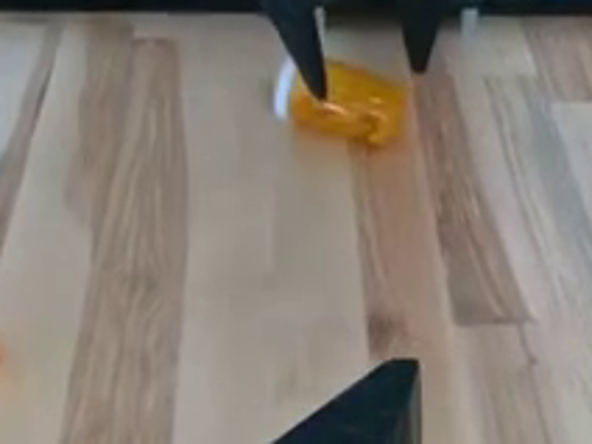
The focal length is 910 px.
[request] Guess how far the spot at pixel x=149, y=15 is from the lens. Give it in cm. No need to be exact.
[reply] It's roughly 65 cm from the lens.
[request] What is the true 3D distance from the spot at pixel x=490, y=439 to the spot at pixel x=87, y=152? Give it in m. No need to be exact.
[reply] ~0.29 m
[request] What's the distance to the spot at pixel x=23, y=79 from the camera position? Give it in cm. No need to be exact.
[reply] About 60 cm.
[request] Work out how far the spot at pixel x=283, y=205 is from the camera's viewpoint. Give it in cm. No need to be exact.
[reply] That's 51 cm.
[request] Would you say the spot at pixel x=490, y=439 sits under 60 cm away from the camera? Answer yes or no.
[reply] Yes
